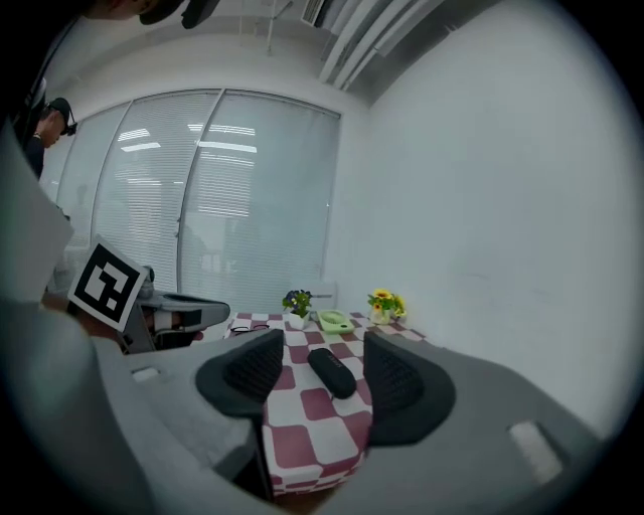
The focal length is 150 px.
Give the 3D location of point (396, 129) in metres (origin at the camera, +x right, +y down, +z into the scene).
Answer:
(0.492, -0.877, 0.794)

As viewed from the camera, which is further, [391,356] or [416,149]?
[416,149]

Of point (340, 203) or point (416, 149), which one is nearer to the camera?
point (416, 149)

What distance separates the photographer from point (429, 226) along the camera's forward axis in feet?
2.001

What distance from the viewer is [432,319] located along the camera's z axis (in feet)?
1.791

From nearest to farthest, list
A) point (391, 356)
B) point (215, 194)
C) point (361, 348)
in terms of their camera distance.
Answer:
point (391, 356) → point (361, 348) → point (215, 194)

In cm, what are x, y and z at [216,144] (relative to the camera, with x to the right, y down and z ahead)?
(-77.4, -82.0, 80.8)

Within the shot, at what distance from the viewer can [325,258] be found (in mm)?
1137

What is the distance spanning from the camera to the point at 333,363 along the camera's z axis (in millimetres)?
323

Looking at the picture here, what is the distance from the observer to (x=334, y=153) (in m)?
1.097

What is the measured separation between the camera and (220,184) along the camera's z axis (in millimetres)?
861

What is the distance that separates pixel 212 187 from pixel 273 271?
2.369ft

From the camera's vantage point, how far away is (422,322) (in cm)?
58.8

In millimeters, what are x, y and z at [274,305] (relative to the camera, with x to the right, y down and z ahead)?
(-367, 344, 1058)

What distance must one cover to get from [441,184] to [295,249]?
941 millimetres

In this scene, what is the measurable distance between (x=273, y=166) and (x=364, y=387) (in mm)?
1264

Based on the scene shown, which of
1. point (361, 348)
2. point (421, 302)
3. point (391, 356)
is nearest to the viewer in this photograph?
point (391, 356)

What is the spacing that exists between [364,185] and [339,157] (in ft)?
1.008

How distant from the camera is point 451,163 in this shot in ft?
1.600

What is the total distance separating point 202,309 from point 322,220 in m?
1.030

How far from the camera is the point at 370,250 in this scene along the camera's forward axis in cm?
98.1

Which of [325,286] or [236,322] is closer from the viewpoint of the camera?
[236,322]

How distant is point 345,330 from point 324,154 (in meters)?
1.220
